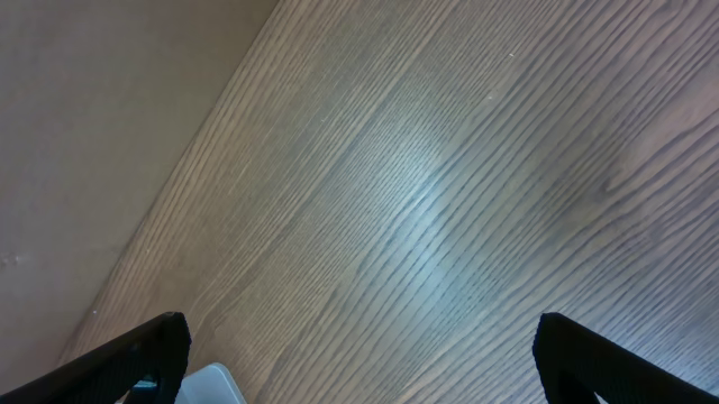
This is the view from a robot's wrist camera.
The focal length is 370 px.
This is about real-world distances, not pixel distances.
Question: I'd like to know the distance between the spot at (422, 336) and the spot at (609, 334).
Answer: around 16.1 cm

Question: how far is it the spot at (335, 296) to the spot at (484, 18)
Answer: around 31.2 cm

Question: If I'm looking through this camera, how far away is the spot at (484, 18)?
Answer: around 33.3 cm

